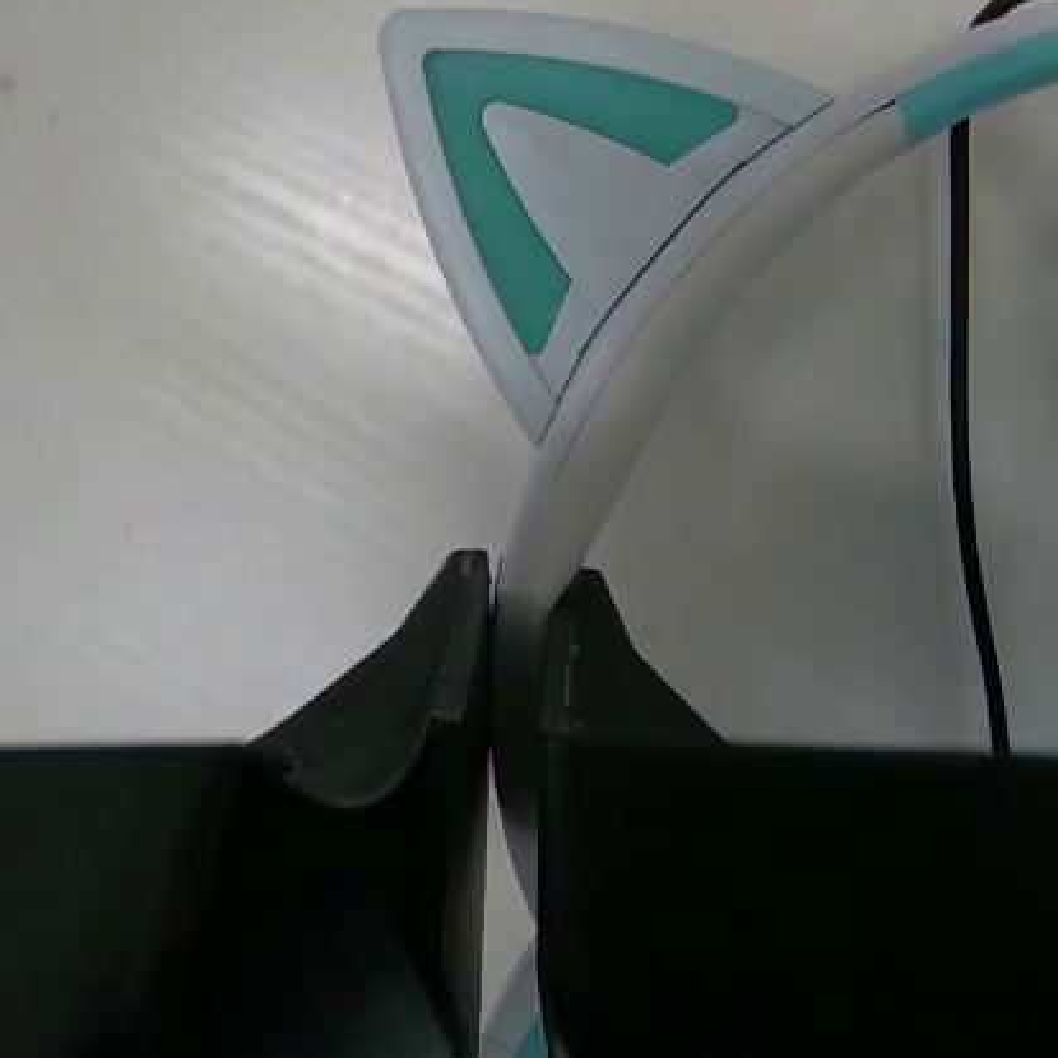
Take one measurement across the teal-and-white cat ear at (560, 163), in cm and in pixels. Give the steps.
Real size ≈ 4.1 cm
Edges: (392, 17), (660, 249)
Apparent size = sqrt((660 - 392)^2 + (249 - 17)^2) = 354 px
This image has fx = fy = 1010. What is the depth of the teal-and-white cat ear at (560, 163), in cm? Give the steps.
Distance = focal length * real size / apparent size = 1010 * 4.1 / 354 = 11.7 cm
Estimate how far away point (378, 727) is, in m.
0.08
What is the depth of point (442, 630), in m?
0.11
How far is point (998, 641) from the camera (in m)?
0.18
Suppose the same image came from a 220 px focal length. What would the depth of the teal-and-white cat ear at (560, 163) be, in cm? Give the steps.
Distance = focal length * real size / apparent size = 220 * 4.1 / 354 = 2.5 cm
